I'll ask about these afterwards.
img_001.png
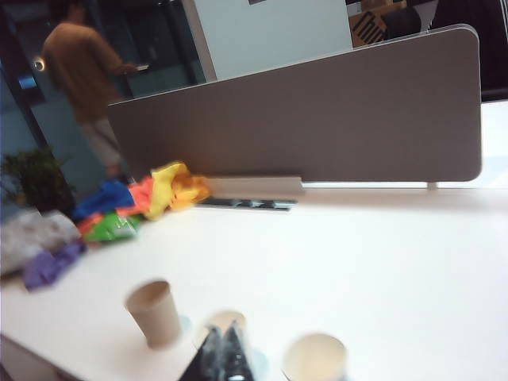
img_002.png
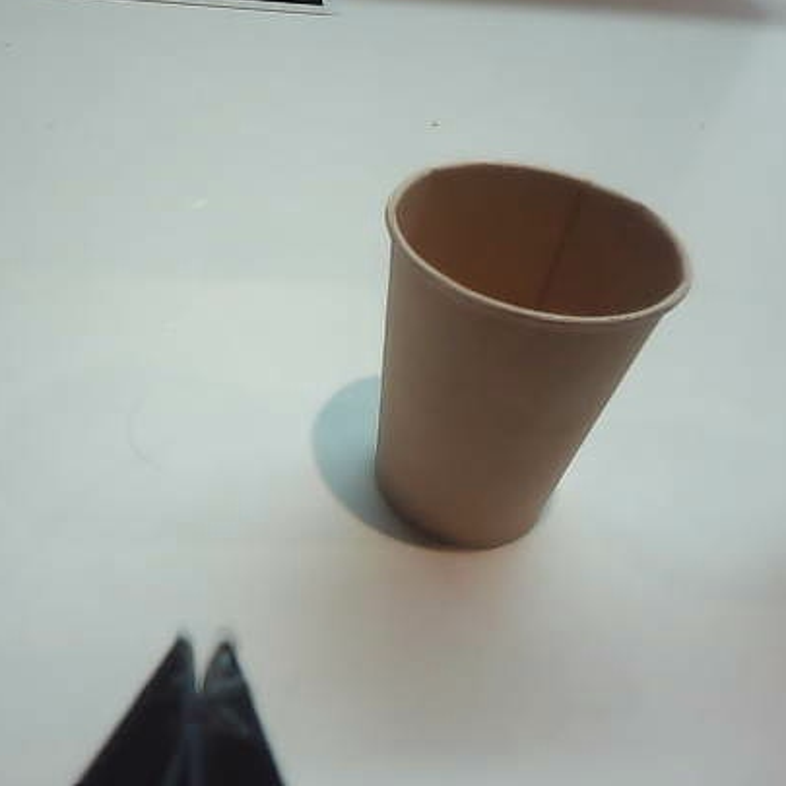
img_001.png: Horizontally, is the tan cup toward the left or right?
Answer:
left
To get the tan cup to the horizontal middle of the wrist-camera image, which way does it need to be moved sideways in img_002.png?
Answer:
left
